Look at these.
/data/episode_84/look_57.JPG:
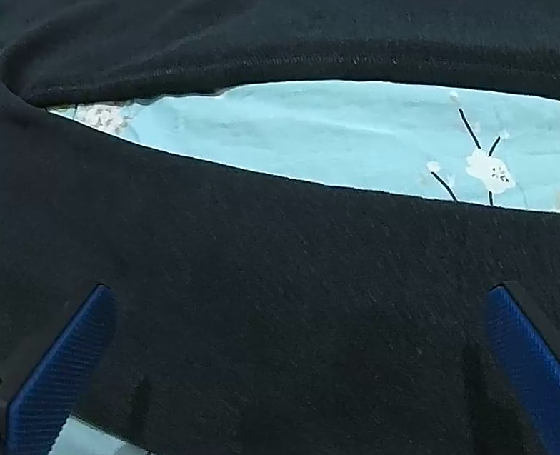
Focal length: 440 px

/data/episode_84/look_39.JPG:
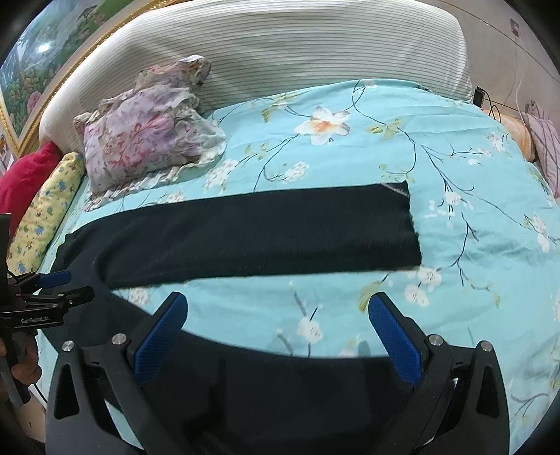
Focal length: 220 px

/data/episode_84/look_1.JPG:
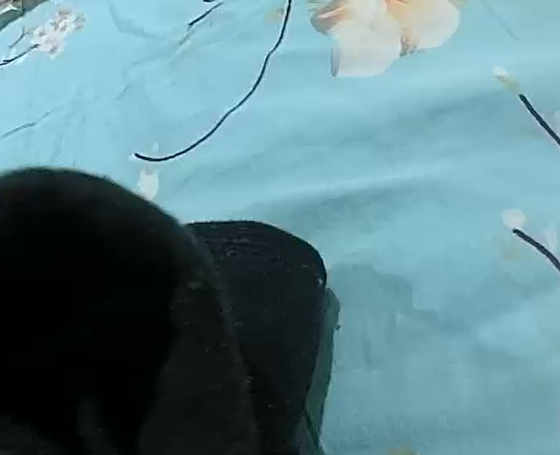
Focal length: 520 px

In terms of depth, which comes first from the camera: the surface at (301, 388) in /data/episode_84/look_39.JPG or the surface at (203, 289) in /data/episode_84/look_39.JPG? The surface at (301, 388) in /data/episode_84/look_39.JPG
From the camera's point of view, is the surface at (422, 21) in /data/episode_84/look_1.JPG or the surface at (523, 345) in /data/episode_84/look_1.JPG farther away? The surface at (422, 21) in /data/episode_84/look_1.JPG
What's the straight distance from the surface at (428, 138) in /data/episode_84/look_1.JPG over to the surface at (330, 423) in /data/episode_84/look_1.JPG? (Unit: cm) 7.8 centimetres
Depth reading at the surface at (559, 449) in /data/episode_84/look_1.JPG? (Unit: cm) 8.9 centimetres
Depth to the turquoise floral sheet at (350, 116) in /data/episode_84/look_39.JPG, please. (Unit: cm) 33.8 centimetres
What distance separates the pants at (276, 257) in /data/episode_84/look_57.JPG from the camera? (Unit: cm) 17.2 centimetres
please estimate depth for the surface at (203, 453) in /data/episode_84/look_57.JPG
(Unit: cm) 14.3 centimetres
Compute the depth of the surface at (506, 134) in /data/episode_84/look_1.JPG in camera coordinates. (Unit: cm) 12.6 centimetres
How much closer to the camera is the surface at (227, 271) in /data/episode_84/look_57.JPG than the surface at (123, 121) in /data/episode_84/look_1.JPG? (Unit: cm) 3.9 centimetres
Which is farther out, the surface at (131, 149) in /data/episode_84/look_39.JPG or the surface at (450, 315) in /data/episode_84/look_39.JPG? The surface at (131, 149) in /data/episode_84/look_39.JPG
